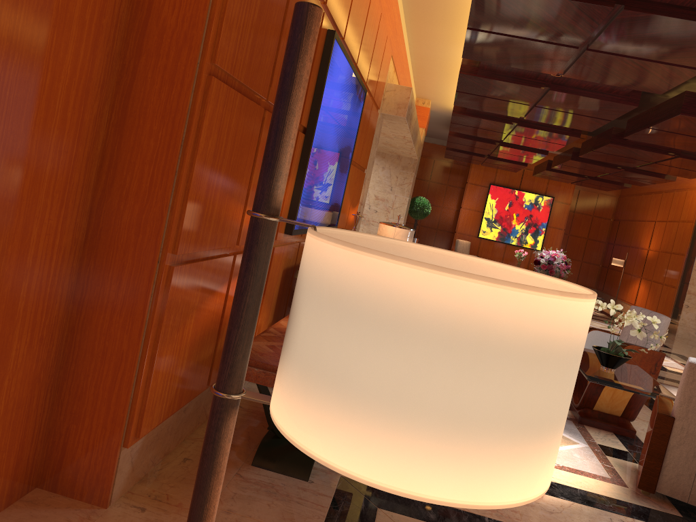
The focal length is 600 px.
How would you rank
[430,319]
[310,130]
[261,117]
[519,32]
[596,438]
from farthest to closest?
1. [519,32]
2. [596,438]
3. [310,130]
4. [261,117]
5. [430,319]

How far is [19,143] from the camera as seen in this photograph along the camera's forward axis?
198 centimetres

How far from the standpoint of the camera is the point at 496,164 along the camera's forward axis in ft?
55.7

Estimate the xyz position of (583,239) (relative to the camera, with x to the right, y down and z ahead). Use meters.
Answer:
(8.06, 0.09, 20.61)

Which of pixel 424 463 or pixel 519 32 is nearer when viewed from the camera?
pixel 424 463

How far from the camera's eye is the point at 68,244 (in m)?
2.38

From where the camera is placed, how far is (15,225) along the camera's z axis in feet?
6.73

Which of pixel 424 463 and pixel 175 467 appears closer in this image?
pixel 424 463

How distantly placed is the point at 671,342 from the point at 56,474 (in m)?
12.7

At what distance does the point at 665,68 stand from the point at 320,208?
3483mm

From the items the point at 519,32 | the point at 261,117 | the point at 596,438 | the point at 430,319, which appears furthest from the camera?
the point at 519,32

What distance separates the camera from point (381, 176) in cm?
1461

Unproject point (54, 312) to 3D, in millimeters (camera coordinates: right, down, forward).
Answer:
(-1162, 299, 2387)

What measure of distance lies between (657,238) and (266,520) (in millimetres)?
16016

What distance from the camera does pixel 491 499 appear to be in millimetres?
507

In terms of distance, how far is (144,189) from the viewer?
2.43 metres

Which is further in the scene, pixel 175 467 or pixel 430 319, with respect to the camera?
pixel 175 467

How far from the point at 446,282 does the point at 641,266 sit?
1828 cm

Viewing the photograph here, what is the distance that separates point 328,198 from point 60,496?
11.0 ft

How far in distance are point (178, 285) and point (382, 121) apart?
664cm

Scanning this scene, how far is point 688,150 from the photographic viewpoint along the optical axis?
913 cm

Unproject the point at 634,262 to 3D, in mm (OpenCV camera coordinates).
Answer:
(8296, 747, 17441)

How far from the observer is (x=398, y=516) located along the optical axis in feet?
9.72
